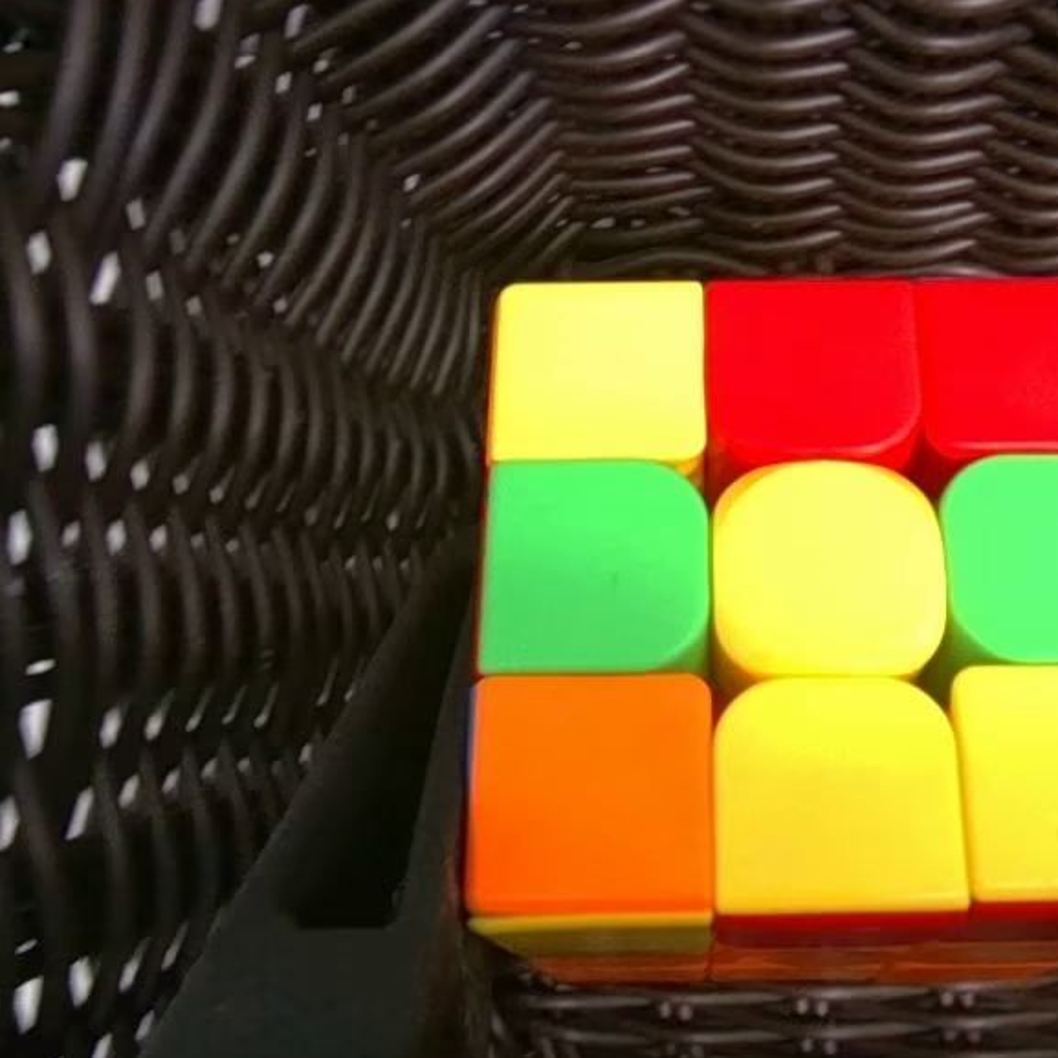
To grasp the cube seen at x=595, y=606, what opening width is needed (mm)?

19 mm

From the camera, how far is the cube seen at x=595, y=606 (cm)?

9.8 cm

